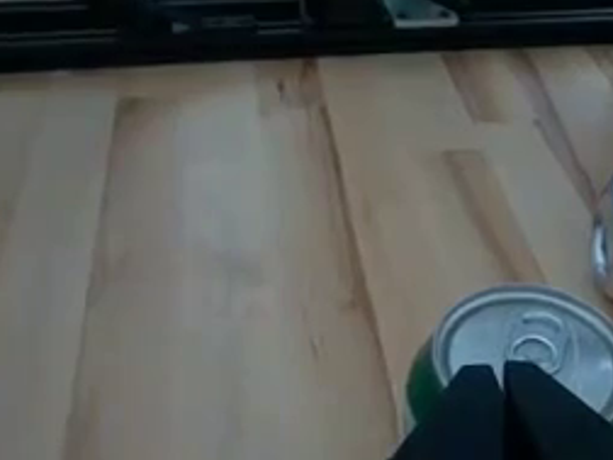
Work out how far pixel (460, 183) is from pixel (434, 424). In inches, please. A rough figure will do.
approximately 16 in

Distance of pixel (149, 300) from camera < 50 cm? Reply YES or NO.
YES

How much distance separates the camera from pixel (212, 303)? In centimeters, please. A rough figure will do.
approximately 40 cm

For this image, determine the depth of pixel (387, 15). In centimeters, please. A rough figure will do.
approximately 59 cm

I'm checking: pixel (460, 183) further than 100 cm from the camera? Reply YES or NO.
NO

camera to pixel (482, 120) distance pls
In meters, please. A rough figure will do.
approximately 0.52 m

